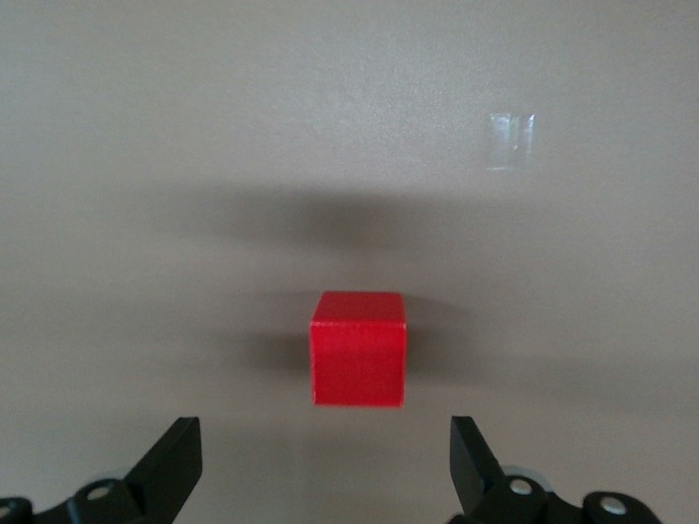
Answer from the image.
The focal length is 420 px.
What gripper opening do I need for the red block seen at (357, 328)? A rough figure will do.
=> About 2 inches.
